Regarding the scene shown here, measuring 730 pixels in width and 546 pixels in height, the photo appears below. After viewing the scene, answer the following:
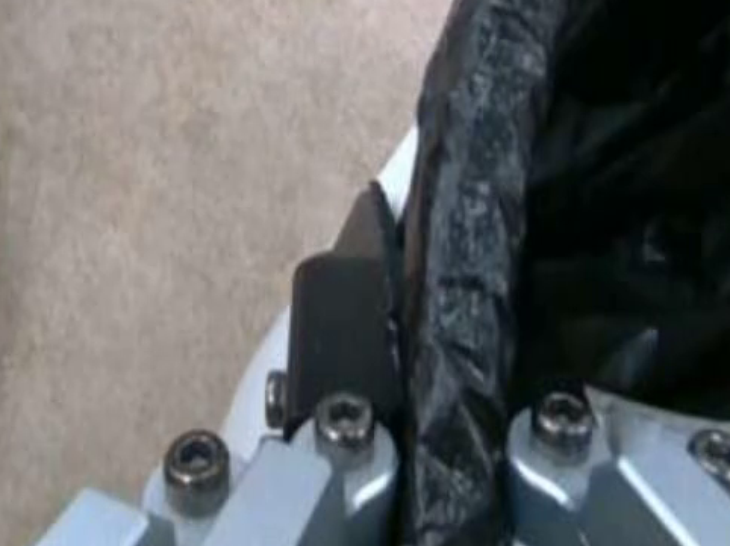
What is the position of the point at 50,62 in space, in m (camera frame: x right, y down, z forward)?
(-0.256, -0.128, 0.590)

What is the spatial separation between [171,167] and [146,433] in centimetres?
17.7

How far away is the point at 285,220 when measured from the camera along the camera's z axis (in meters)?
0.61

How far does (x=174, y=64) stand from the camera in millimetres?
642

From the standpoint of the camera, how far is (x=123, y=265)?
538 mm

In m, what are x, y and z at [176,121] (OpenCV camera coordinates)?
(-0.158, -0.095, 0.614)

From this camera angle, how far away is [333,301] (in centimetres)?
11.5

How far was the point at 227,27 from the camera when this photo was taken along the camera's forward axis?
68.6cm

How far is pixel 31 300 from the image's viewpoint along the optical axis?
498 mm

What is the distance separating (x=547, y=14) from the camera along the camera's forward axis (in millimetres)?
107

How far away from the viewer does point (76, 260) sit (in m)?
0.52

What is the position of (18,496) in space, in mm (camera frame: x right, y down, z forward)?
(-209, 102, 443)

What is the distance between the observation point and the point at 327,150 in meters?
0.67
